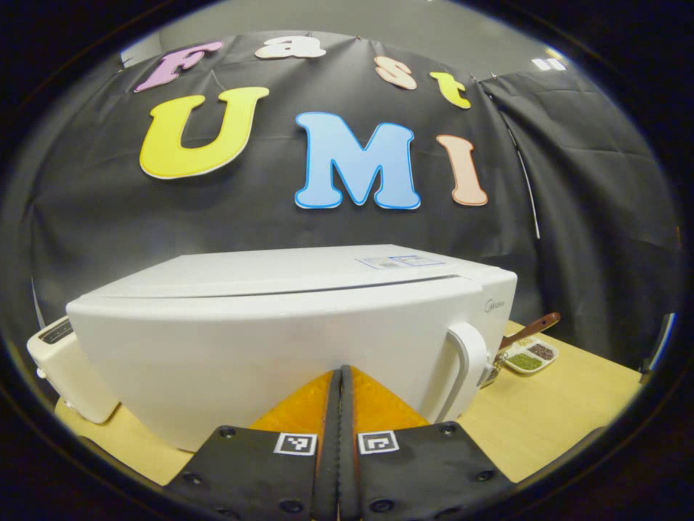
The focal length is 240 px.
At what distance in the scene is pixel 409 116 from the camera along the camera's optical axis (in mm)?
603

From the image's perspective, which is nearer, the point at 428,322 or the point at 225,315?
the point at 225,315

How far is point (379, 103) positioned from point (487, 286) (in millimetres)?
710

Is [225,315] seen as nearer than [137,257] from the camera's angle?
Yes

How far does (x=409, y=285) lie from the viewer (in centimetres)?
16.8

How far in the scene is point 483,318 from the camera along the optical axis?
185 mm

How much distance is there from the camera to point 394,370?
0.502 ft

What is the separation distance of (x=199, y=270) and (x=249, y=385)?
153 mm

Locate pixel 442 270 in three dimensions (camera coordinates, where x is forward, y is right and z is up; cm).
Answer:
(21.4, 9.5, -1.1)

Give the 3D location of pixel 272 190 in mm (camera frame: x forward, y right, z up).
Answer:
(492, -170, 184)

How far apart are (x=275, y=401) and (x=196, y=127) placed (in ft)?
2.165

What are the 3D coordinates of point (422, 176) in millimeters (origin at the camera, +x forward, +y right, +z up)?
(622, 226, 282)

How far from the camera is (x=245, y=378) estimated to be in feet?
0.401

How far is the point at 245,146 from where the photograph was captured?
1.498ft

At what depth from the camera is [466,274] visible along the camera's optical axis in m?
0.197

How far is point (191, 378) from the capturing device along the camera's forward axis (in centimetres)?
11.2

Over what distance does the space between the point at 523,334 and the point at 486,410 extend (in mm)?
164

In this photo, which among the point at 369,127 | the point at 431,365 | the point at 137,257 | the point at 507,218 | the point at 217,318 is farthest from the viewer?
the point at 507,218

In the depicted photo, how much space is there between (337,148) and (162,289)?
54.4cm

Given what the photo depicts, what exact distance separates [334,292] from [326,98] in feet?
2.195

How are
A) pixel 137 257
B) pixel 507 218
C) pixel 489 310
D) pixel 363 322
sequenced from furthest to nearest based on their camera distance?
pixel 507 218, pixel 137 257, pixel 489 310, pixel 363 322

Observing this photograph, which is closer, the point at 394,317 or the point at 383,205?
the point at 394,317

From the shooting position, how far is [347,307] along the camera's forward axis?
0.134 m
